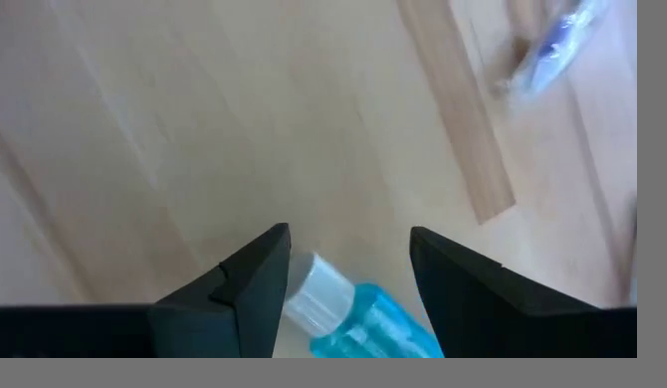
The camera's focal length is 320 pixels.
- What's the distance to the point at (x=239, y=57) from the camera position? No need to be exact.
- 11 cm
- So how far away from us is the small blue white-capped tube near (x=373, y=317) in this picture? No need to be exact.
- 11 cm
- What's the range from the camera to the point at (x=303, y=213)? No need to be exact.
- 12 cm
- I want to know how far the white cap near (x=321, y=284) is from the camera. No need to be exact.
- 11 cm
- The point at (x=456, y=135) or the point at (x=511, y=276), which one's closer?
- the point at (x=511, y=276)
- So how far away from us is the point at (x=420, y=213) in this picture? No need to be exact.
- 13 cm
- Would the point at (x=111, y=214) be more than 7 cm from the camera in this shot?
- yes
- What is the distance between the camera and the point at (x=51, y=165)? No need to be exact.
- 10 cm
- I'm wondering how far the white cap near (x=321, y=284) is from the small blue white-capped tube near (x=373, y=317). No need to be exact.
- 2 cm
